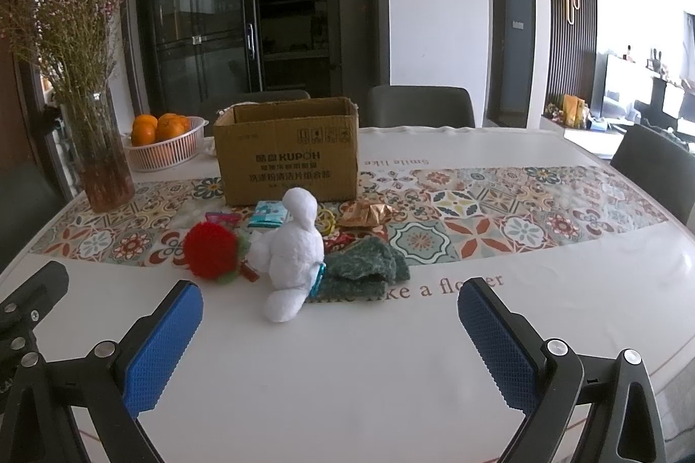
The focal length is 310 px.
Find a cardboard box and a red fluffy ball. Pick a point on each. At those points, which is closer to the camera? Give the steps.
Cardboard box: pixel (272, 147), depth ≈ 48.6 cm
Red fluffy ball: pixel (210, 246), depth ≈ 36.7 cm
Depths: 36.7 < 48.6
Closer: red fluffy ball
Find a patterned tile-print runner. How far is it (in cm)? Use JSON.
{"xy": [472, 211], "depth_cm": 49.7}
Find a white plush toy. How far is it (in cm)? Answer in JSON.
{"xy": [289, 253], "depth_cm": 32.7}
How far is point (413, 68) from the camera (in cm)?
159.5
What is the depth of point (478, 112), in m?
1.71
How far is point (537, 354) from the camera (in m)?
0.06
